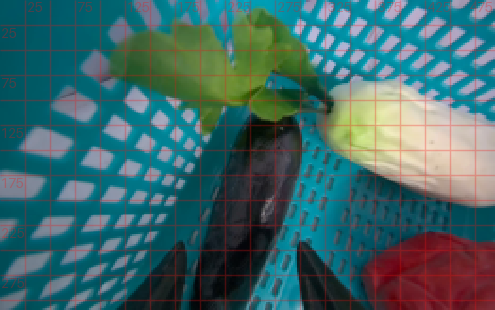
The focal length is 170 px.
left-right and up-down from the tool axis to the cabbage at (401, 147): 84 mm right / 49 mm up
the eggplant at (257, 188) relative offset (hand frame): 7 mm right / 38 mm up / 3 mm forward
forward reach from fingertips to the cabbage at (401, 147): 20 mm
